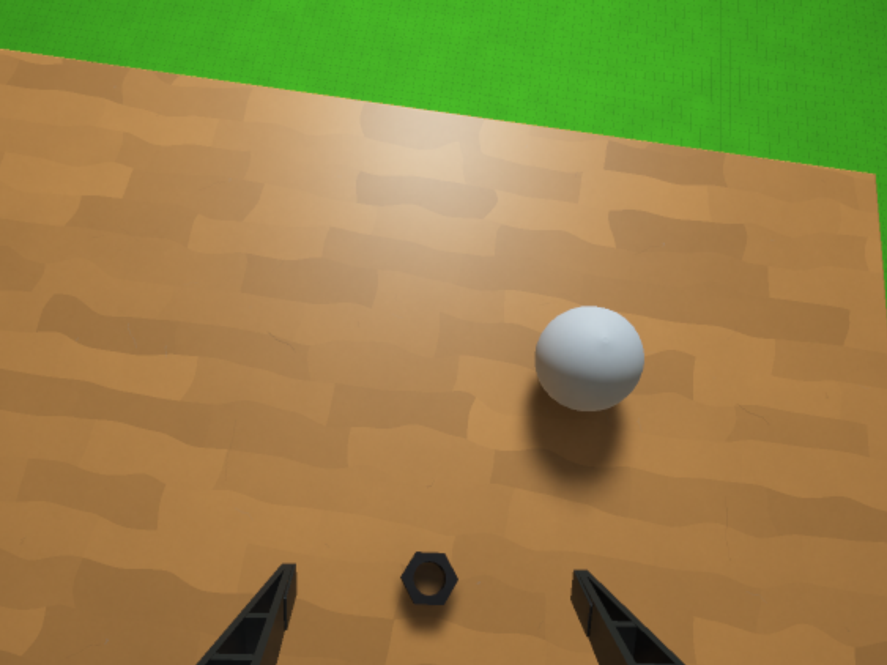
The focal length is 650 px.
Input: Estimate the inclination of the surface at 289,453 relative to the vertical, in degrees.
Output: About 90°
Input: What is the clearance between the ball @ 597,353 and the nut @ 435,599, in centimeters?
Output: About 7.6 centimeters
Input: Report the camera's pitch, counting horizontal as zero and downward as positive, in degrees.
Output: About 68°
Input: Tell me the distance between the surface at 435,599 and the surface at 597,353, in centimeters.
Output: About 11.1 centimeters
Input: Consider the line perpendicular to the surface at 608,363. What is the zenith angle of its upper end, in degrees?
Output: About 24°
